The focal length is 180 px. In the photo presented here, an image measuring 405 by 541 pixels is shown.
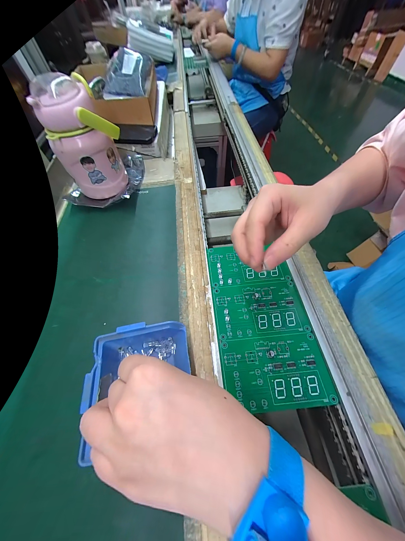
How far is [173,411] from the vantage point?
0.11m

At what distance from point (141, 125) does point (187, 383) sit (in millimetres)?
562

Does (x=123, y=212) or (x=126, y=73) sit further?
(x=126, y=73)

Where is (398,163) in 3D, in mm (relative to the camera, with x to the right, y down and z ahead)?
(238, -129, 221)

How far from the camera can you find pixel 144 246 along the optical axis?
1.029ft

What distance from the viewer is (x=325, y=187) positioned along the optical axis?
0.19m

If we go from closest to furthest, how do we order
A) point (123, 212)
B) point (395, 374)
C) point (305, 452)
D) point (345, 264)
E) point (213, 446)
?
point (213, 446)
point (395, 374)
point (305, 452)
point (123, 212)
point (345, 264)

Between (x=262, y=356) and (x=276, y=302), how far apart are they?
3.09 inches

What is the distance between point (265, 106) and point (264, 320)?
117.9 centimetres

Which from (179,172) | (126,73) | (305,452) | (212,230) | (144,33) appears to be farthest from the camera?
(144,33)

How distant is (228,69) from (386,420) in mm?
1884

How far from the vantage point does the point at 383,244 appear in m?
0.90

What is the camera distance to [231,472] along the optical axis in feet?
0.31

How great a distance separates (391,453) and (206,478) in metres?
0.20

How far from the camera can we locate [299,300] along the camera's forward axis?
263 millimetres

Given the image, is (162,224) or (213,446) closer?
(213,446)

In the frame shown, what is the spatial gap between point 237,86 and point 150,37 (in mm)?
439

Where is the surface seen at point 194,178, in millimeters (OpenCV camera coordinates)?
(-19, -209, 416)

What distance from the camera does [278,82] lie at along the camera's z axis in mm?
874

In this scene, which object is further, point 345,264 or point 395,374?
point 345,264

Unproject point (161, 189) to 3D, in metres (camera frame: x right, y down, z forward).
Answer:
(-0.090, -0.176, 0.395)

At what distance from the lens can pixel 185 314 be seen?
9.73 inches

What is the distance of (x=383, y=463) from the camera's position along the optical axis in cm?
17.1
